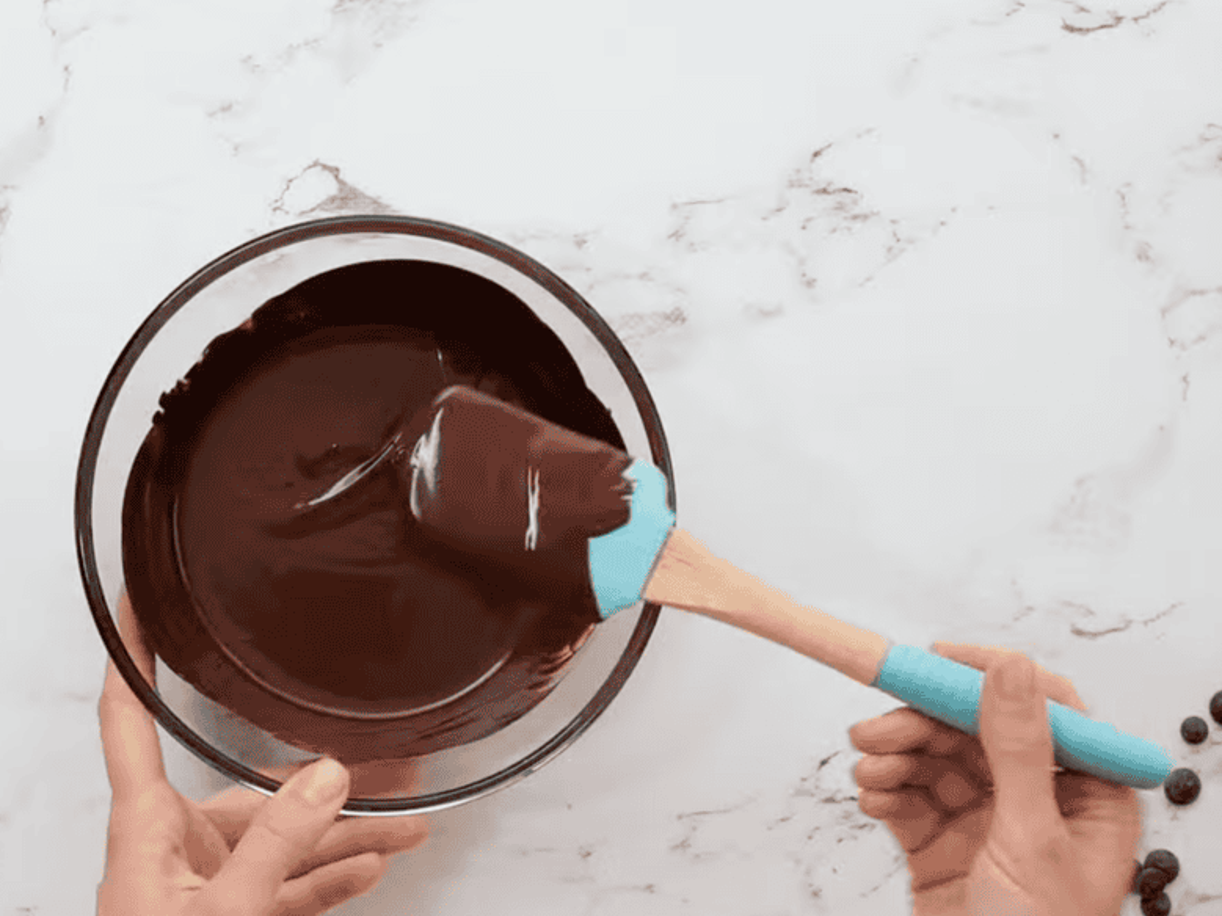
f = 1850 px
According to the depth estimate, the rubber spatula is 593 mm from the camera.
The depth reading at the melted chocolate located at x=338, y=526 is 655 mm.
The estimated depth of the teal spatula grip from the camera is 592 mm.
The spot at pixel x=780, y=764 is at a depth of 711 mm.
